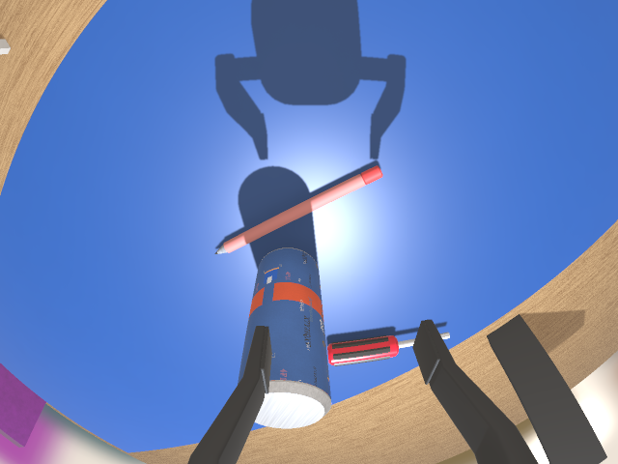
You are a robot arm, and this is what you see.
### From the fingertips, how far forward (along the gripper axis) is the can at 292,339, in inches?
0.7 inches

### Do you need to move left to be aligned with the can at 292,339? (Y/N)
Y

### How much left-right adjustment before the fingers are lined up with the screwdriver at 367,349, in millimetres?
45 millimetres right

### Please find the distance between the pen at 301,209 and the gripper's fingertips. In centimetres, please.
11.3 centimetres

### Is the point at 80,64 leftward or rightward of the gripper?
left

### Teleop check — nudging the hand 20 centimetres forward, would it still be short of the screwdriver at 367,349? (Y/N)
N

